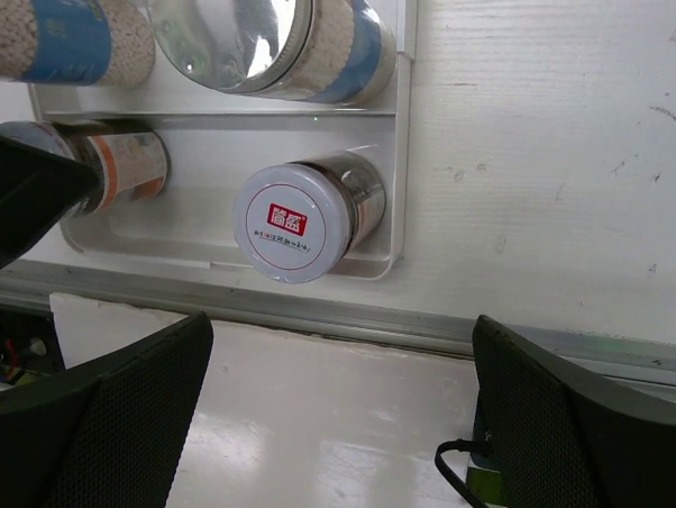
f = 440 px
Q1. How far must the jaws travel forward to reach the level of the silver cap at (233, 45) in centimeters? Just the number.
A1. 6.9

Q2. The white stepped tray at (220, 137) is how far from the camera in centimeters? Just the number.
A2. 32.0

Q3. If the jaws kept going straight ahead, would they pass within 3 centimetres of the silver cap at (233, 45)?
A3. no

Q4. For this frame, decide whether the end effector is aligned with the white stepped tray at (220, 137) to within 5 centimetres.
A4. no

